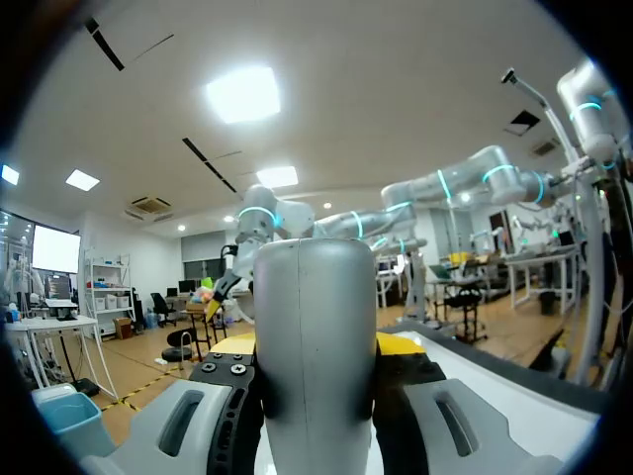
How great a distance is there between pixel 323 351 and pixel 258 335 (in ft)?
0.092

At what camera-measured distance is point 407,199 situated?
66.7cm

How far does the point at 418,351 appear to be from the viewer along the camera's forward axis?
0.077m

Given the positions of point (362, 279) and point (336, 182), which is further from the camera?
point (336, 182)

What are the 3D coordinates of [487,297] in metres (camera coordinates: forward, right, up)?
(2.953, 3.125, -0.994)

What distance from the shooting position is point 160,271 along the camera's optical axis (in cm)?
438.2

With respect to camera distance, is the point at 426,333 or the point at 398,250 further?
the point at 398,250

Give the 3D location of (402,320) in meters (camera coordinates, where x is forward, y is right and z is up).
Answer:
(2.228, 0.948, -0.887)

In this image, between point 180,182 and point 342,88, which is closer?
point 342,88

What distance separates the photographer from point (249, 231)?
0.463 m

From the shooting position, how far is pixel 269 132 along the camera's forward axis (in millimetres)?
2112

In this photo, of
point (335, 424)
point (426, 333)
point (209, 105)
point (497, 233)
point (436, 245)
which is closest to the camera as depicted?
point (335, 424)

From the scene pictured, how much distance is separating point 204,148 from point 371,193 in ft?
10.958

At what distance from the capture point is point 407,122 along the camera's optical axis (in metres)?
2.099

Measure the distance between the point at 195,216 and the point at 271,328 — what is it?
4775 mm

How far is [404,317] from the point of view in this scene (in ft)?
7.331

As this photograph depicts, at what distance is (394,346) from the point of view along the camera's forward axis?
0.084 m

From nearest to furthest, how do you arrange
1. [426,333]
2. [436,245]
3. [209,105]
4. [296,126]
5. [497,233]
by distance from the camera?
[426,333] → [209,105] → [296,126] → [497,233] → [436,245]

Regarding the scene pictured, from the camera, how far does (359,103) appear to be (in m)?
1.803

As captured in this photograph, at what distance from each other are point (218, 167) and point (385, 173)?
9.139 ft

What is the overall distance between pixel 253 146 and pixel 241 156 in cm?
26.1

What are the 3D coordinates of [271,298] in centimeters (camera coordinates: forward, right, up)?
(7.5, -1.9, -2.0)

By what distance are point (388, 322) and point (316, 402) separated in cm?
353.2
